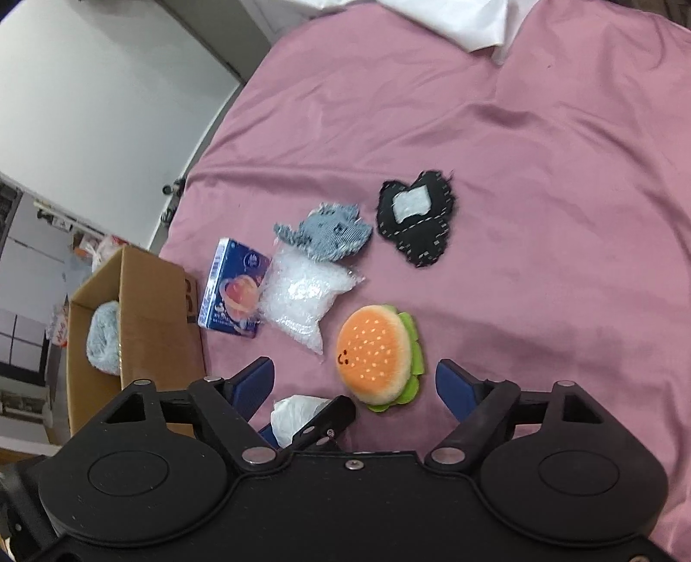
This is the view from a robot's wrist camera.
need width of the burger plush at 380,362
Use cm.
4.9 cm.

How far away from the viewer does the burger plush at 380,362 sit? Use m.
0.168 m.

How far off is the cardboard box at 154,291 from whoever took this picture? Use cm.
24.2 cm.

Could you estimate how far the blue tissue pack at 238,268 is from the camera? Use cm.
23.4 cm.

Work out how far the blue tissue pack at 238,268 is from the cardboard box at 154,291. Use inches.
3.5 in.

